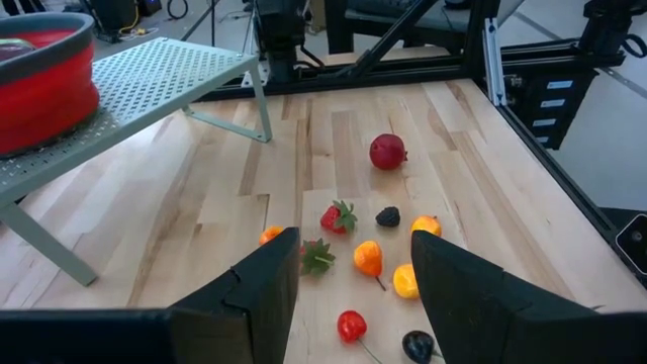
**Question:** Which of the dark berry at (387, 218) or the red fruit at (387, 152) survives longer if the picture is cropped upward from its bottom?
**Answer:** the red fruit

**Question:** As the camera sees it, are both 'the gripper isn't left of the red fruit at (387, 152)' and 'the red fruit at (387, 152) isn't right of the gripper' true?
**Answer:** no

